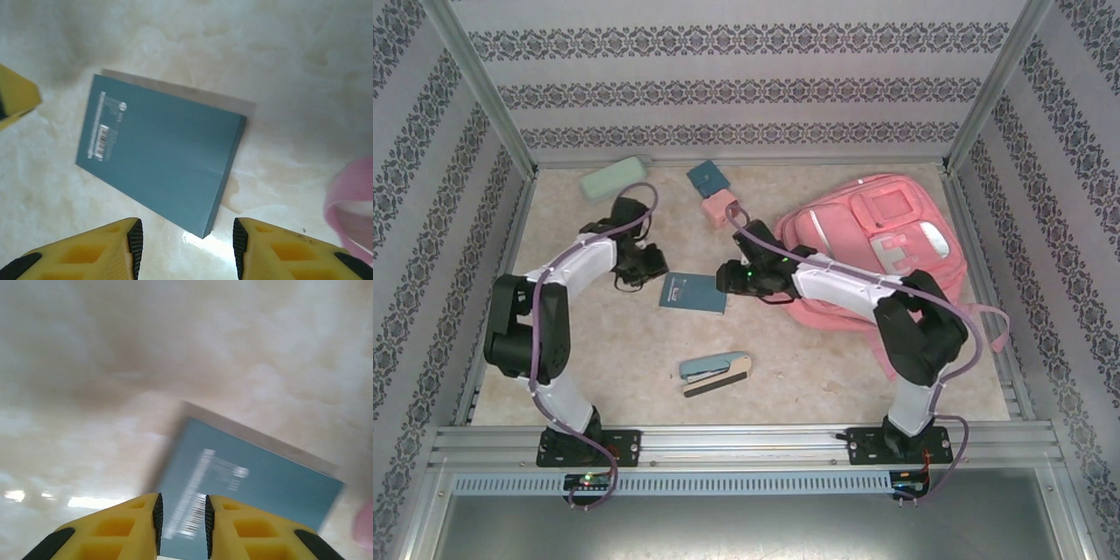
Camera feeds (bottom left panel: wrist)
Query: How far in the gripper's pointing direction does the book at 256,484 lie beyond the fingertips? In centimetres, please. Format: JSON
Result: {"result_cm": 5.3}
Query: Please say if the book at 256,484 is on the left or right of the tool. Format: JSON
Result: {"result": "right"}
